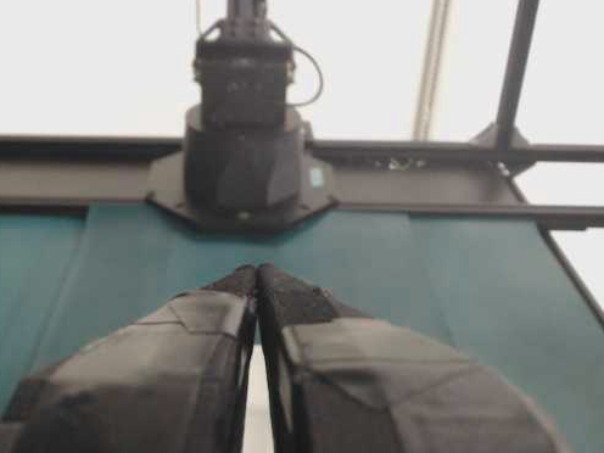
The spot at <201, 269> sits 62.9 centimeters from the camera.
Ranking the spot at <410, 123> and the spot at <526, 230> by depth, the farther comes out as the spot at <410, 123>.
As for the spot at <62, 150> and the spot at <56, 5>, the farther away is the spot at <56, 5>.
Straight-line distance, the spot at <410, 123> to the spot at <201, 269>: 67.1 centimeters.
